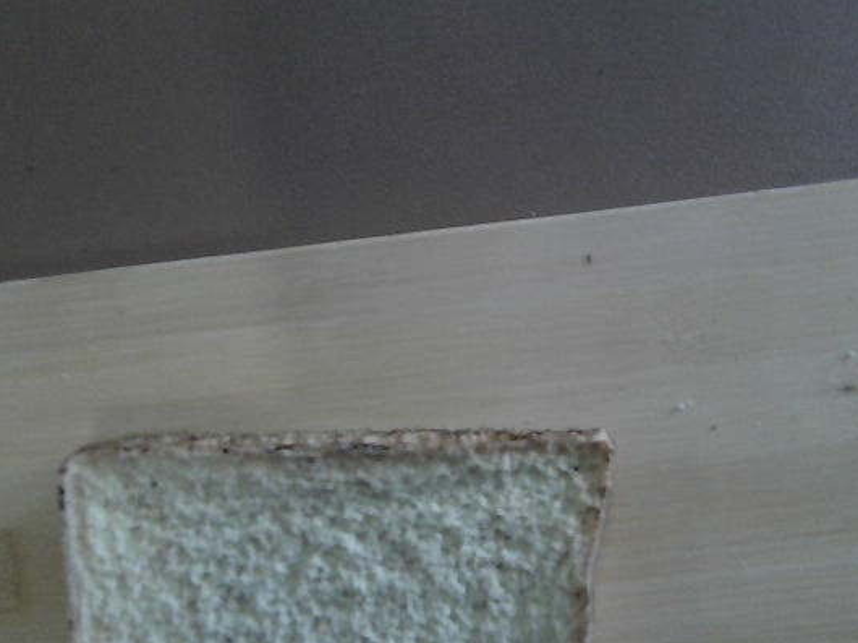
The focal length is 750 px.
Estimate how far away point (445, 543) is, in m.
0.149
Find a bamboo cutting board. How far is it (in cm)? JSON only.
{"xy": [774, 350], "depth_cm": 16.3}
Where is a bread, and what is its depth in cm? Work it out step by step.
Location: (292, 595)
Opposite edges: (70, 597), (588, 597)
Apparent span = 588 - 70 = 518 px
Real span ≈ 10.5 cm
Distance from the camera = focal length × real span / apparent span = 750 × 10.5 / 518 = 15.2 cm
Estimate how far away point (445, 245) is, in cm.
16.6
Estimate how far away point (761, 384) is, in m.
0.163
